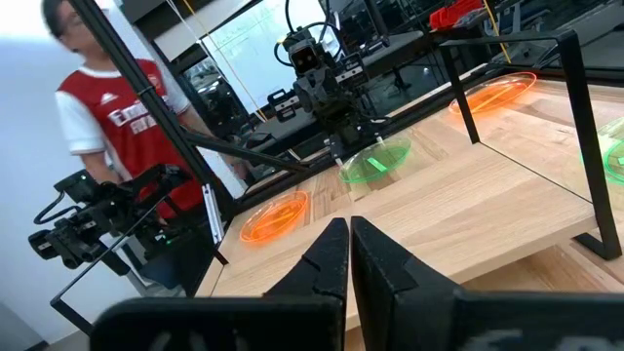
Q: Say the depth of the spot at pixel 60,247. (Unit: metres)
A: 0.669 metres.
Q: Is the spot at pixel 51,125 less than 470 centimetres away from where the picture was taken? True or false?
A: True.
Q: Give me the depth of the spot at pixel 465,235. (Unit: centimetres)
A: 28.1 centimetres.
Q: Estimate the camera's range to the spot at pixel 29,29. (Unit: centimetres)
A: 218.9 centimetres.
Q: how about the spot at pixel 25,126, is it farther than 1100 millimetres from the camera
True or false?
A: True.
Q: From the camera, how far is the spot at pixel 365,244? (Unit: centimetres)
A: 8.3 centimetres.
